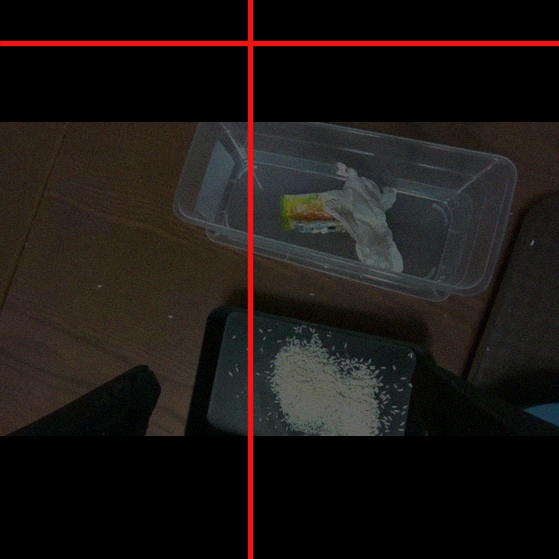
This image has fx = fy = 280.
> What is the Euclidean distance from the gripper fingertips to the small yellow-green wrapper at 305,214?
0.288 metres
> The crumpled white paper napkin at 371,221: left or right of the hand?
right
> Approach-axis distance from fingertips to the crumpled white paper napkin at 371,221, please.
0.241 metres
